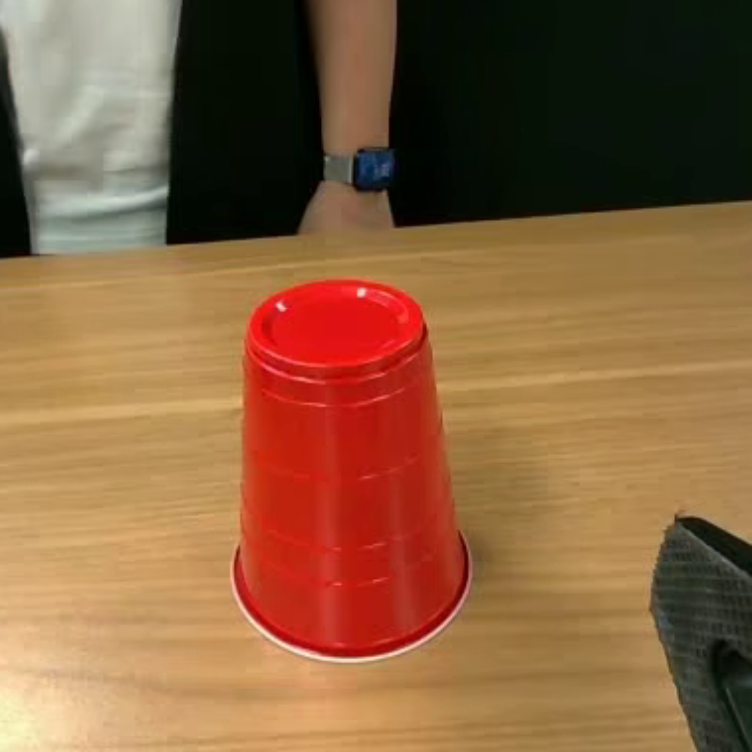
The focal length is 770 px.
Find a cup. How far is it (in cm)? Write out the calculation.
Pixel: (354, 554)
Opposite edges: (351, 282), (351, 661)
Size in pixels = 661 − 282 = 379 px
True size ≈ 13.6 cm
Depth = focal length × true size / size in pixels = 770 × 13.6 / 379 = 27.6 cm
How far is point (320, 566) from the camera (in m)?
0.264
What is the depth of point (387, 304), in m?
0.268
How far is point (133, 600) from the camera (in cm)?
30.5
